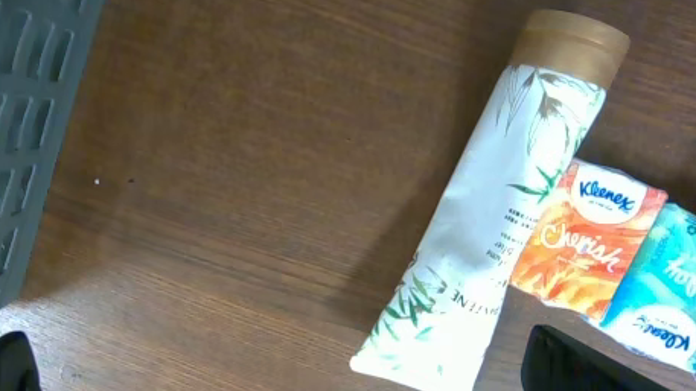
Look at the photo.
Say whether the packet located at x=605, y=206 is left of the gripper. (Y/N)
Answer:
N
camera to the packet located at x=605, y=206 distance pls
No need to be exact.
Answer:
around 25 centimeters
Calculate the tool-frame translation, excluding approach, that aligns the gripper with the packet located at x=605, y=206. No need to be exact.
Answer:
right 17 centimeters and down 5 centimeters
